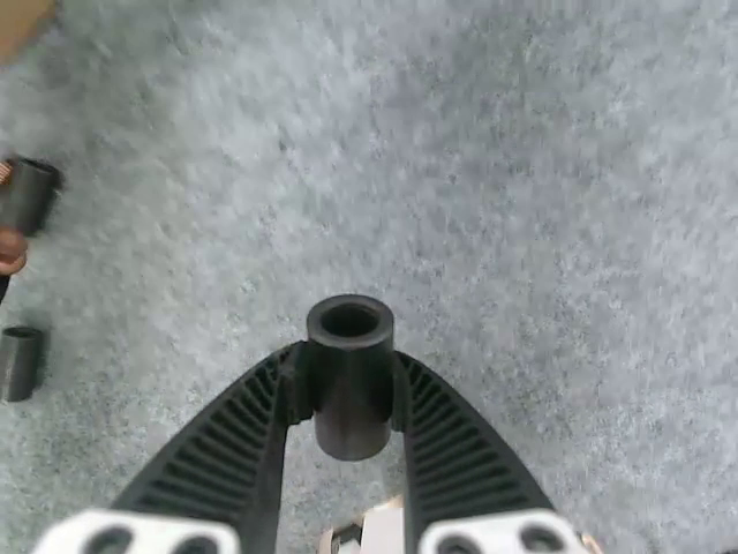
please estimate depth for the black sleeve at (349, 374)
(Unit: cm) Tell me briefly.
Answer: It's about 11.3 centimeters away.
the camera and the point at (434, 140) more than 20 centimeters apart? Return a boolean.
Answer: true
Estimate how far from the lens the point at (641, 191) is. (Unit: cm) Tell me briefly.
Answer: It's about 24.1 centimeters away.
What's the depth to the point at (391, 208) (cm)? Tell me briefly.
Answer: 24.8 centimeters.
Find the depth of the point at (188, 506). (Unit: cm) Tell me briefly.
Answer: I'd estimate 8.0 centimeters.
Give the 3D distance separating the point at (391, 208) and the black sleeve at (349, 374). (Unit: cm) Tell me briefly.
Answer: About 14.7 centimeters.
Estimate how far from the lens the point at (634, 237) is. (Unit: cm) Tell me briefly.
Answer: 24.3 centimeters, roughly.
